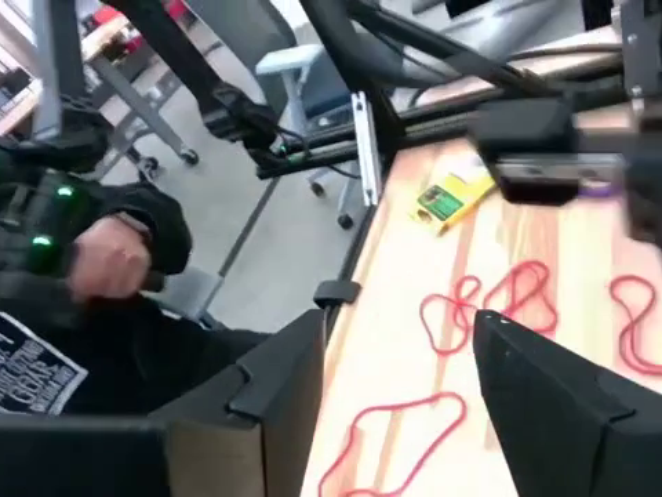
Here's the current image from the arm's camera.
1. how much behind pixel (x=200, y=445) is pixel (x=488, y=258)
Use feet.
1.4
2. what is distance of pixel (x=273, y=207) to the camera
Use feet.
8.0
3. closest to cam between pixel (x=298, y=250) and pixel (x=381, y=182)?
pixel (x=381, y=182)
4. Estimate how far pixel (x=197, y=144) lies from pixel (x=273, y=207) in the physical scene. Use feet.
5.2
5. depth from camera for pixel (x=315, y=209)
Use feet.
7.3
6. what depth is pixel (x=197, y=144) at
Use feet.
12.1
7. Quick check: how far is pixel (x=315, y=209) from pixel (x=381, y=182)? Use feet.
5.2
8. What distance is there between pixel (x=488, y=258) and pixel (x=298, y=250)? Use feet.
5.4
